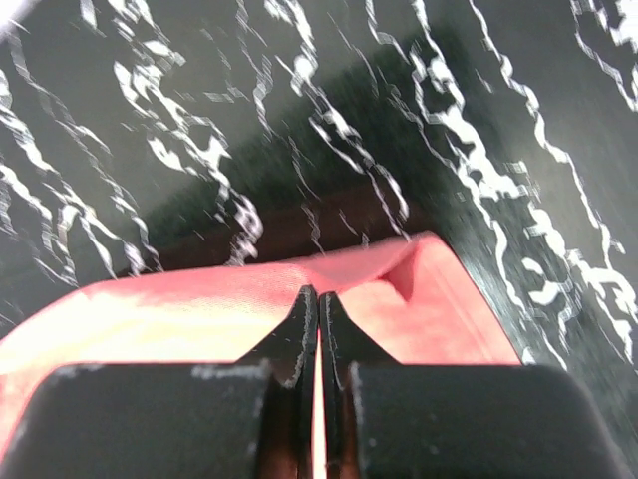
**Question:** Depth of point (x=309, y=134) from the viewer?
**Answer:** Maybe 0.251 m.

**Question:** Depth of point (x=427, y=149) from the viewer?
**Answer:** Maybe 0.238 m.

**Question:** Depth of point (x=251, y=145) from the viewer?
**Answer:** Maybe 0.261 m.

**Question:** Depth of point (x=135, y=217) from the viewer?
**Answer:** Maybe 0.297 m.

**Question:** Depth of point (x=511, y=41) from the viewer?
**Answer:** Maybe 0.212 m.

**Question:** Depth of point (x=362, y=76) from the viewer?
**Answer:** Maybe 0.234 m.

